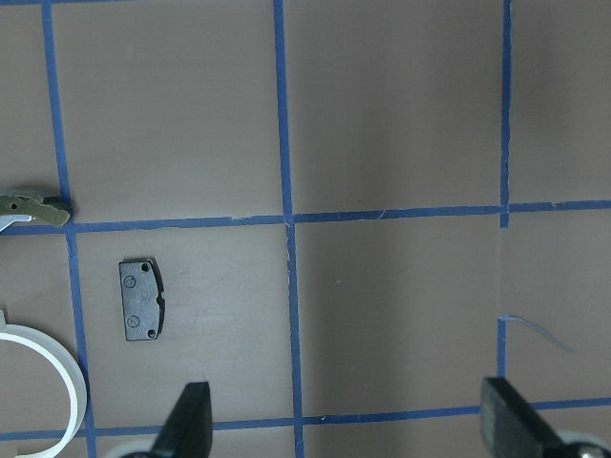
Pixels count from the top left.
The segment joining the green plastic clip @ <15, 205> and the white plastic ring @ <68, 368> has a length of 184 mm.
